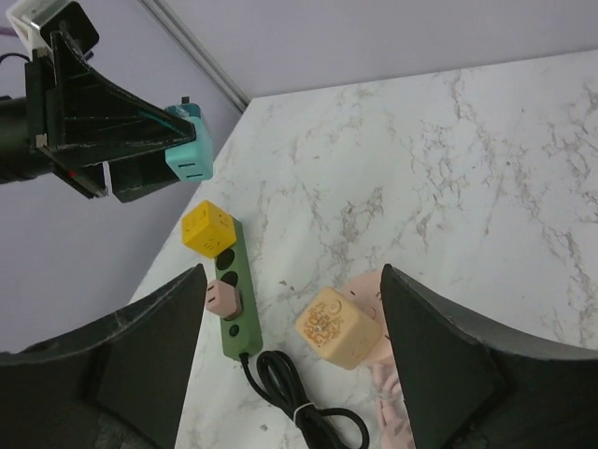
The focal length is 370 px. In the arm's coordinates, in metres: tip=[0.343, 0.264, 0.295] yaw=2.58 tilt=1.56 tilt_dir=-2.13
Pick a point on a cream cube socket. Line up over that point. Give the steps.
Cream cube socket: at (339, 331)
Where the gripper would land: (456, 412)
Error right in the image: about -0.068 m
Error up in the image: about 0.061 m
Image right, in the arm's axes = (cos(yaw), sin(yaw)) = (cos(2.58), sin(2.58)) = (-0.846, 0.533)
Image up, in the arm's axes = (-sin(yaw), cos(yaw)) = (-0.533, -0.846)
Move = error right * image right + error up * image up = -0.068 * (-0.846, 0.533) + 0.061 * (-0.533, -0.846) = (0.025, -0.088) m
Goal = tip + move = (0.343, 0.264) + (0.025, -0.088) = (0.368, 0.176) m
Length of the move = sqrt(0.025^2 + (-0.088)^2) = 0.091 m
Lined up to begin with (within 0.02 m)? 0.091 >= 0.02, so no
